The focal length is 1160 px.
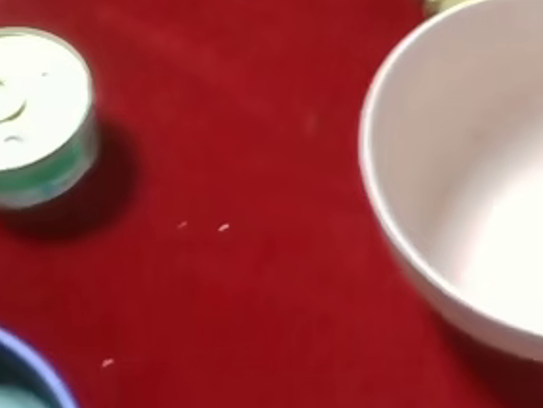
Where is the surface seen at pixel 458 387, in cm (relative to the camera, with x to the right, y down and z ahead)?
(6.8, 6.7, 42.1)

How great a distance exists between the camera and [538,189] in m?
0.456

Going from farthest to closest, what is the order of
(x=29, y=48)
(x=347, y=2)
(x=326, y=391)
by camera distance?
(x=347, y=2) → (x=29, y=48) → (x=326, y=391)

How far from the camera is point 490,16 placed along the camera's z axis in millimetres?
428

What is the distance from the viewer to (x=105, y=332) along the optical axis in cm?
43.8

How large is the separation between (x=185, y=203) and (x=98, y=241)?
0.037 m

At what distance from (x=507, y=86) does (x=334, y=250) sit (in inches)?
3.70

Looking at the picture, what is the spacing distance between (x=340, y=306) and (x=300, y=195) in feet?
0.168

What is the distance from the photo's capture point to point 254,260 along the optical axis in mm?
451

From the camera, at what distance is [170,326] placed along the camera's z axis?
438mm

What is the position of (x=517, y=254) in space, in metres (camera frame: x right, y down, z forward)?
(0.095, 0.020, 0.443)

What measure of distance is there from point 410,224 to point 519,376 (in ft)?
0.225

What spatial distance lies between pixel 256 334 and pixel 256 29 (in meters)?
0.145

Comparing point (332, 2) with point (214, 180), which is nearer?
point (214, 180)

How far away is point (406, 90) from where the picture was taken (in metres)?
0.417

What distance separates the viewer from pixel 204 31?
508mm

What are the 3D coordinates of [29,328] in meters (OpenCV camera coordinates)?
(-0.089, 0.046, 0.441)

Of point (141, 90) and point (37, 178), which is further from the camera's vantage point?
point (141, 90)

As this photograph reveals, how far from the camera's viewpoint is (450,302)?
14.59 inches

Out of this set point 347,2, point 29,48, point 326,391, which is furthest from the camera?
point 347,2

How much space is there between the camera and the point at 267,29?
1.667ft

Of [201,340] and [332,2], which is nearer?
[201,340]

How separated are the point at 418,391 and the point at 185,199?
0.396 ft
